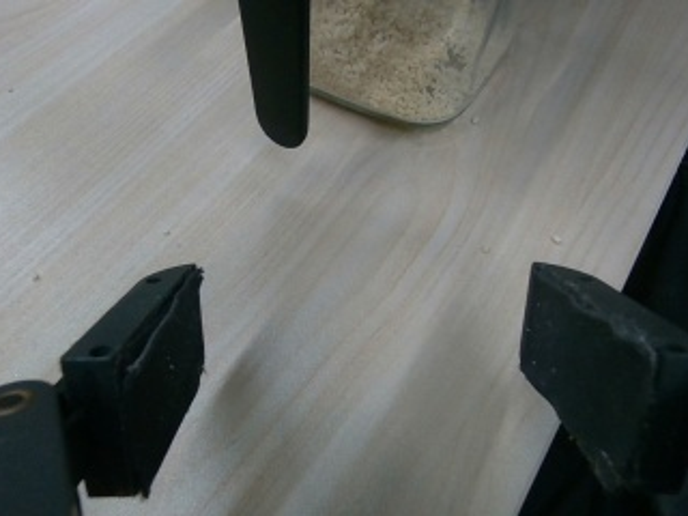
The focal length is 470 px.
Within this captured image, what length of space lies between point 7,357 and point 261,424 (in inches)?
2.83

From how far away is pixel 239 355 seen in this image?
12.0 centimetres

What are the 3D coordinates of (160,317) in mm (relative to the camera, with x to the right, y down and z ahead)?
(-31, 10, 78)

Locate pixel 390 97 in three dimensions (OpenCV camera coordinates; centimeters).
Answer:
(1.6, -5.4, 15.8)

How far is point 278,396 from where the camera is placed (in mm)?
115

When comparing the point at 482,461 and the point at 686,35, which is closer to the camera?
the point at 482,461

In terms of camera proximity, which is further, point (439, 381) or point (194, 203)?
point (194, 203)

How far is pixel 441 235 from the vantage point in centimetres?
13.6

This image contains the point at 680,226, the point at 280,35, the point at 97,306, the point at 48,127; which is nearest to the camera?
the point at 280,35

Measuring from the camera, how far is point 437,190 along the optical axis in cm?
14.3

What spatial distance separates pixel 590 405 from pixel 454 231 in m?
0.07

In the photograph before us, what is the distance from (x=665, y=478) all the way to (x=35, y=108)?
20.5cm

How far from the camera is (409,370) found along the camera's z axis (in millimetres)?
117

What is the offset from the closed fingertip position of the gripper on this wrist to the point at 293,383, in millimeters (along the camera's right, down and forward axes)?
(-18, 24, 2)

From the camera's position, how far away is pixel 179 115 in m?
0.16

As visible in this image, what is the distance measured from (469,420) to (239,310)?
2.54 inches

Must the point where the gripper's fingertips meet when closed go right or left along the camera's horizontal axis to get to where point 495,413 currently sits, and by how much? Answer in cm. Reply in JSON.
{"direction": "right", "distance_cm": 3.1}

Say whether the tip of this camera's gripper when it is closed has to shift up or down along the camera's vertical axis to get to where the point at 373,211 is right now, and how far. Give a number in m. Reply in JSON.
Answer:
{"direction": "up", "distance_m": 0.021}

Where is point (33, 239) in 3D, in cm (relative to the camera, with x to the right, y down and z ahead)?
(-9.5, -0.6, 13.8)

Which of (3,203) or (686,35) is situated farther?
(686,35)

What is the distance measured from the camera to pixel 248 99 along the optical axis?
0.16 meters

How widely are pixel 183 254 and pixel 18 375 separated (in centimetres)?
5.2

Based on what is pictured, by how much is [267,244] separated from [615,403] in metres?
0.09

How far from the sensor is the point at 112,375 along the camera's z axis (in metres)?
0.06

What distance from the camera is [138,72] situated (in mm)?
173

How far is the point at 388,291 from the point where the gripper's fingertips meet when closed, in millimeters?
15

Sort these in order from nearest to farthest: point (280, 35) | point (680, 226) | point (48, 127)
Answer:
point (280, 35), point (48, 127), point (680, 226)
